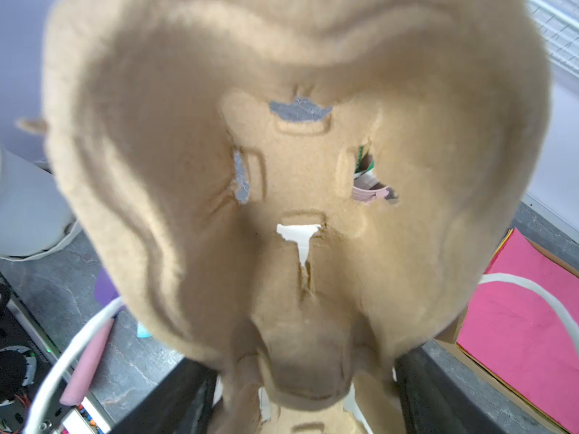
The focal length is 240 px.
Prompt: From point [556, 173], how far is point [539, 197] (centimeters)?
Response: 6.8

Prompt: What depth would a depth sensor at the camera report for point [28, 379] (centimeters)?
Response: 37.3

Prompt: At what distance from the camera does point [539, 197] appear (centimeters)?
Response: 45.5

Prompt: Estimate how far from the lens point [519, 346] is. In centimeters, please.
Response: 34.1

